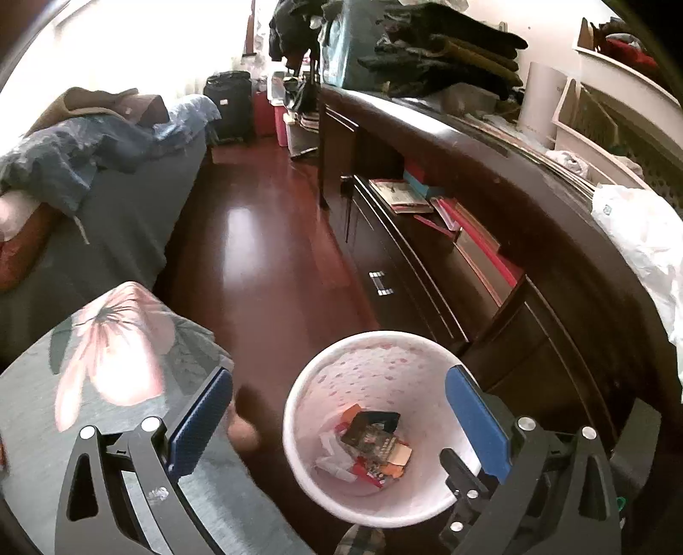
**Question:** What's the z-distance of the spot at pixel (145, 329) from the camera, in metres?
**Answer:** around 0.196 m

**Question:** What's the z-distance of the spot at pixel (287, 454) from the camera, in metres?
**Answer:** around 0.201 m

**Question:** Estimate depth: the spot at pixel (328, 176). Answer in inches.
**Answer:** around 39.9 in

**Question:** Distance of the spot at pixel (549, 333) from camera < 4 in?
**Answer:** no

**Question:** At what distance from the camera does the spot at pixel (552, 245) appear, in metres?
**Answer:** around 0.191 m

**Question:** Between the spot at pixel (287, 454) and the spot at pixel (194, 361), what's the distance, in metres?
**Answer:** around 0.176 m

